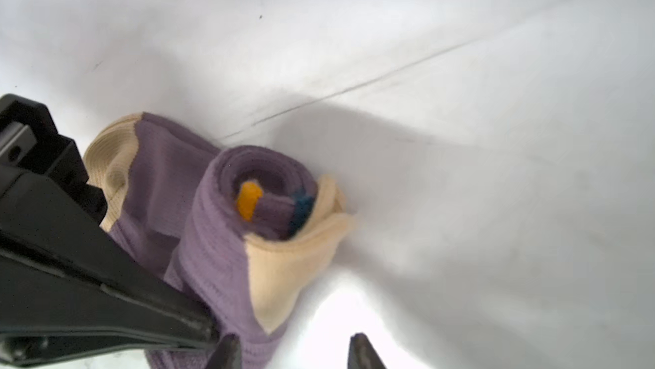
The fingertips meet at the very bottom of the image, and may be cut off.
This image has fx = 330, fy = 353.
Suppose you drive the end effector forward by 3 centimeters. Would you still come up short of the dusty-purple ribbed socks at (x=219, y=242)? no
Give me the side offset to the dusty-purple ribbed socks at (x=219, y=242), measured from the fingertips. left: 19 millimeters
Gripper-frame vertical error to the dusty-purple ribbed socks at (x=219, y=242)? up: 26 millimeters
